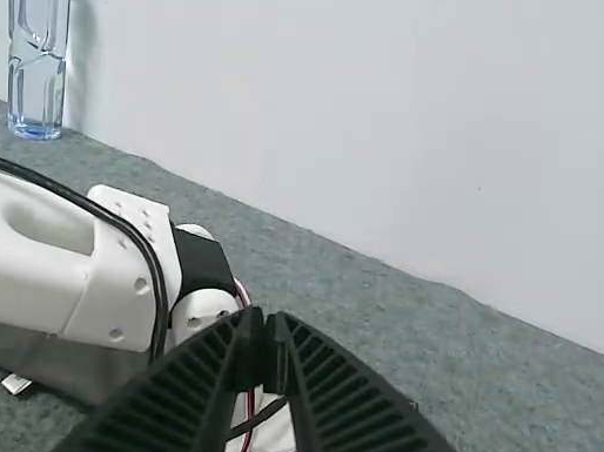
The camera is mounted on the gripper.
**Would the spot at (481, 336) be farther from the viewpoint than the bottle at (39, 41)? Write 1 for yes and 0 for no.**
0

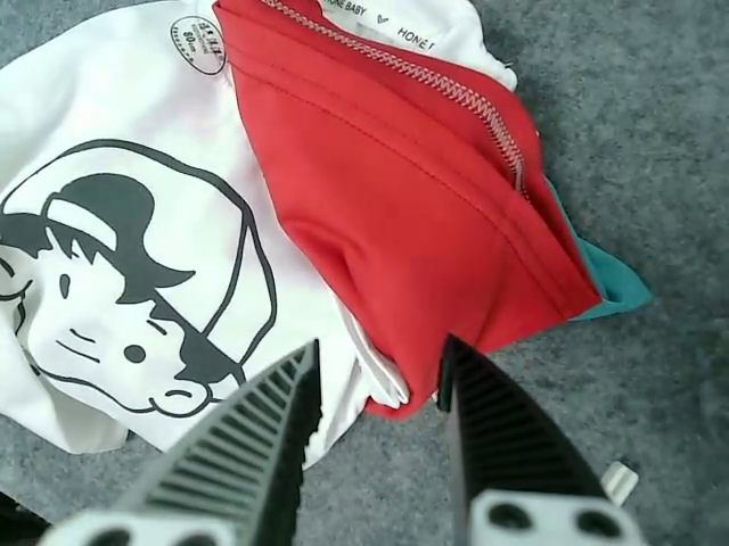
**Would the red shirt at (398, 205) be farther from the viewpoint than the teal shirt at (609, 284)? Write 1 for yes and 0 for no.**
0

